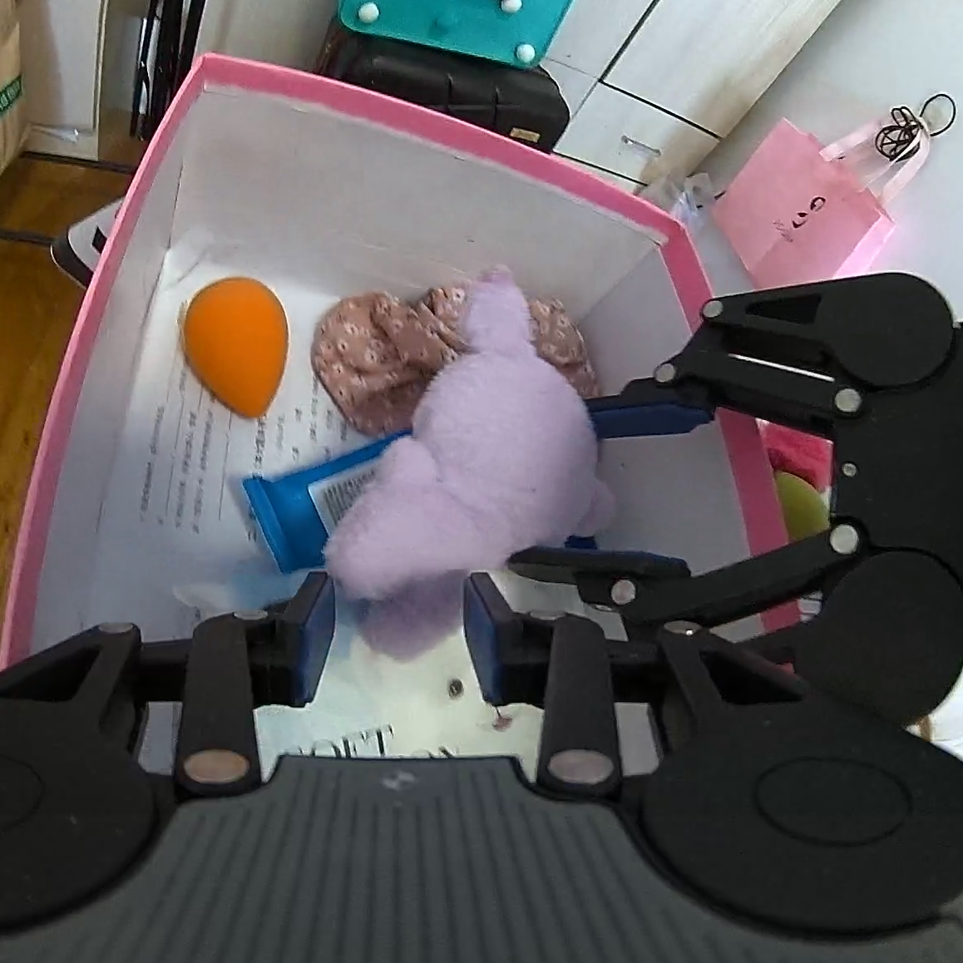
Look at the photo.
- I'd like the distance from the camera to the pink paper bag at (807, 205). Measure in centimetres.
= 80.1
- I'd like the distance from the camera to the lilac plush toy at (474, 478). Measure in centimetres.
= 17.1
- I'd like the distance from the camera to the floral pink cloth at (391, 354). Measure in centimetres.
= 25.3
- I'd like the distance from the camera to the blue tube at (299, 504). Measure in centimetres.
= 20.4
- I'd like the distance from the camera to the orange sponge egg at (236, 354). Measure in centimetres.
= 21.7
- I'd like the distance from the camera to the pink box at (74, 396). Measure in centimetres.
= 11.3
